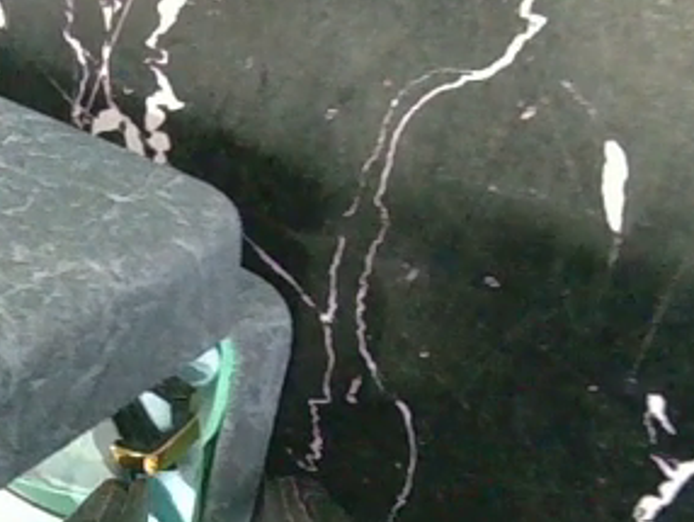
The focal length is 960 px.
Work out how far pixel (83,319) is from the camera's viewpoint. approx. 9 cm
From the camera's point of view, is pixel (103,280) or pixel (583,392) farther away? pixel (583,392)
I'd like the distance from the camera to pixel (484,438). approx. 13 cm
